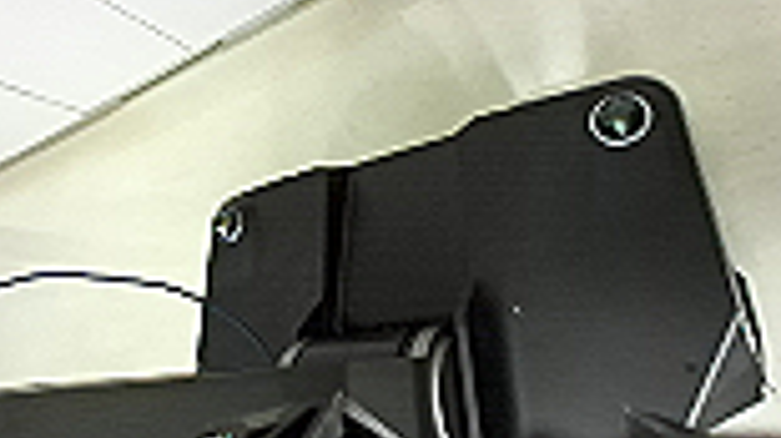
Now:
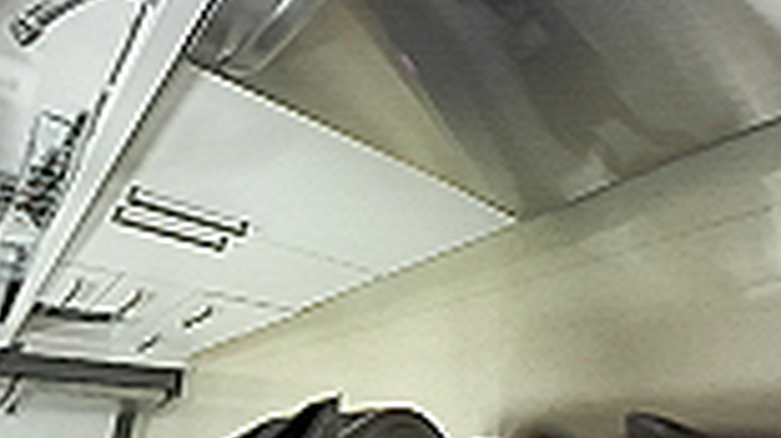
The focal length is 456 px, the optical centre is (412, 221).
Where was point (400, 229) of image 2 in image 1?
out of view
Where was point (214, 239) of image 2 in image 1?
out of view
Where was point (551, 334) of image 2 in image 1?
[379, 97]
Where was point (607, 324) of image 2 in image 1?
[432, 79]
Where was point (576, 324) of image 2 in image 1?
[404, 84]
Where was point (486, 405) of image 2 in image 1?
hidden
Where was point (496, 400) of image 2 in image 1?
hidden
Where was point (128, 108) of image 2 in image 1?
out of view
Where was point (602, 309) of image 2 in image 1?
[429, 65]
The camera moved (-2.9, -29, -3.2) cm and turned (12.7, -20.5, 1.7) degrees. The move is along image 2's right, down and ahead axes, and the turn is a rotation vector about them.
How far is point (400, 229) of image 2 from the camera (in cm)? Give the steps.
In image 1: out of view, so can't triangulate
Depth by eye ≈ 102.5 cm
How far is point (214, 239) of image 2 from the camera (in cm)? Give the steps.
In image 1: out of view, so can't triangulate
Depth by eye ≈ 106.2 cm
